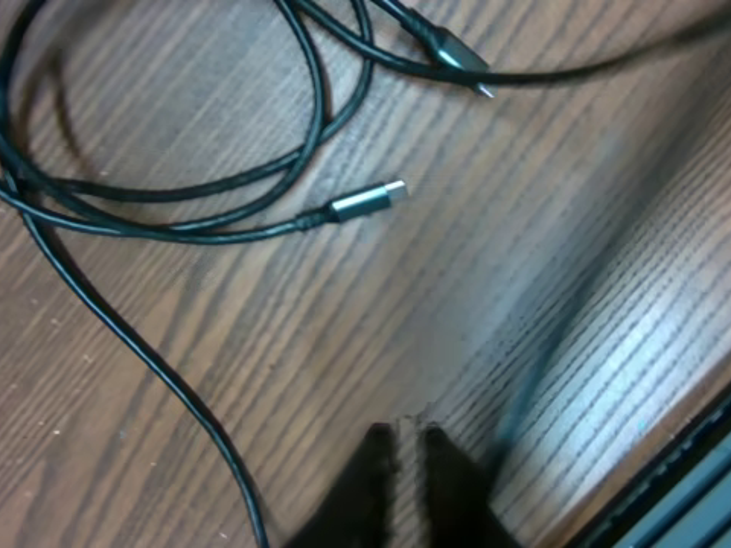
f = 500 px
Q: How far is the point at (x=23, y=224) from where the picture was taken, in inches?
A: 8
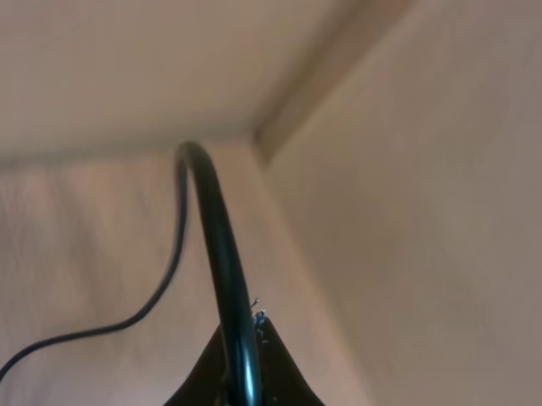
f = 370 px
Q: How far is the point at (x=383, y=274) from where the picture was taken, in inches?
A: 17
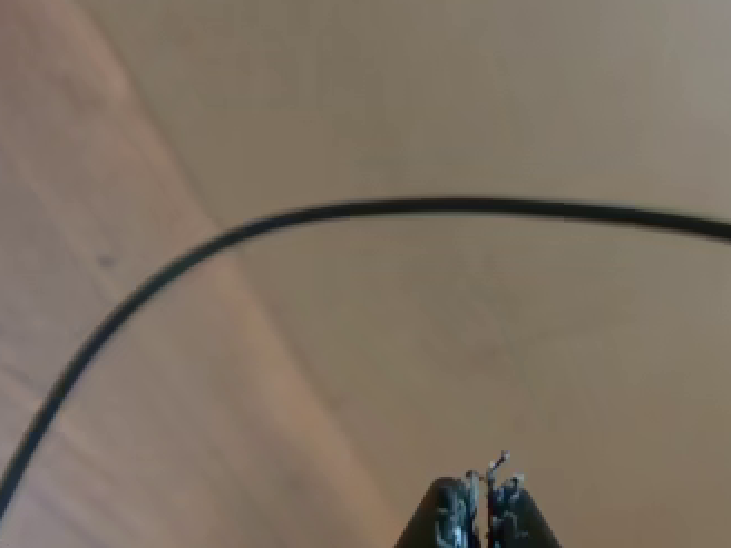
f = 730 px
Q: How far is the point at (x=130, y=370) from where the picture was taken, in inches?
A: 23
